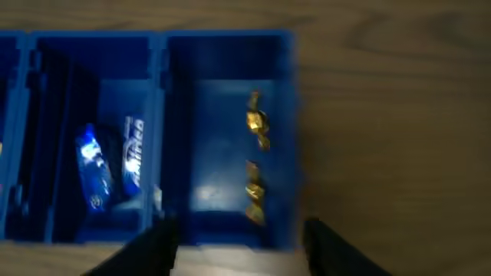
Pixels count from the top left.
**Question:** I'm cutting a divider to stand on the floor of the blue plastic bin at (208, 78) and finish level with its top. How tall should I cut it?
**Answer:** 7.9 cm

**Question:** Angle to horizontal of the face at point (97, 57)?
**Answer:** 86 degrees

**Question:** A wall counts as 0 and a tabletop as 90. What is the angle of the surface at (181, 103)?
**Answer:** 2 degrees

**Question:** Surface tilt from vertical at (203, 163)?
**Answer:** 90 degrees

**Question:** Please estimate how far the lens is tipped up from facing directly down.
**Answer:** 9 degrees

